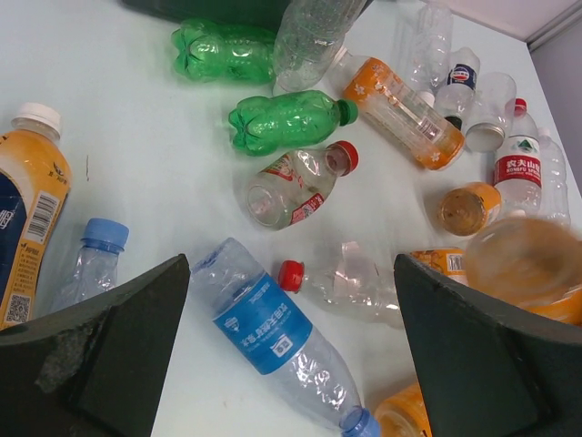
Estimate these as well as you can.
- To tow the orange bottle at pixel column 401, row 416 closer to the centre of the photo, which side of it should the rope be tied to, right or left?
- left
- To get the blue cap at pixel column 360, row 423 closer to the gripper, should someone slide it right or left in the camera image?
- left
